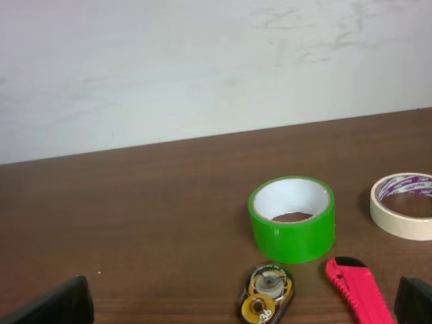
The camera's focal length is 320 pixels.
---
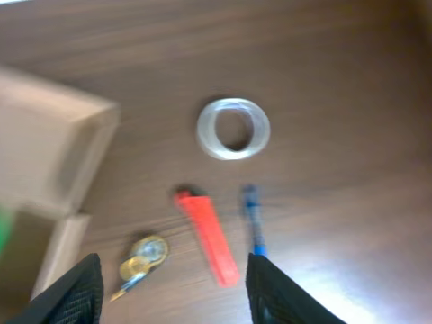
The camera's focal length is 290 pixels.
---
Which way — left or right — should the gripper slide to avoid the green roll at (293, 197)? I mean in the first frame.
left

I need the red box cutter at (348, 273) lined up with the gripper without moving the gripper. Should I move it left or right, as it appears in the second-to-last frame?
left

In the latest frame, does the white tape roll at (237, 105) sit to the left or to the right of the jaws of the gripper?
right

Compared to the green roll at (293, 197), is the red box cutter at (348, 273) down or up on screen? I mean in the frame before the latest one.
down

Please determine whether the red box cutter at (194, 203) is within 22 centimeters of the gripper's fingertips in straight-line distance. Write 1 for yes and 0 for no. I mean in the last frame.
0

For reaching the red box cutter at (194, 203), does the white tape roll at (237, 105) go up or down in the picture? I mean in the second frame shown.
down

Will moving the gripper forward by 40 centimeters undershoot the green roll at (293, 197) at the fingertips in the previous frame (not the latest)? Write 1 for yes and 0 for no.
0

